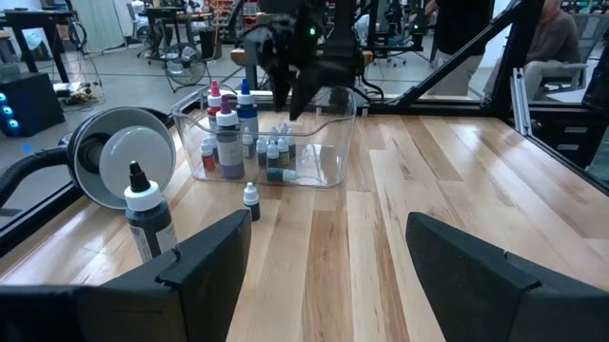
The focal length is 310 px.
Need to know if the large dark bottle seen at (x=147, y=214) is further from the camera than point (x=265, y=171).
no
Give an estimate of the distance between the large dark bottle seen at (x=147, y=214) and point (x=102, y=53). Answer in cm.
607.4
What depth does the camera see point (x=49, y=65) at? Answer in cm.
422.3
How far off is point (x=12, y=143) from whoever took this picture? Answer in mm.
2991
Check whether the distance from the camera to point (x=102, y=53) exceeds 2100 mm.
yes
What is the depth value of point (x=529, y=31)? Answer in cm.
62.2
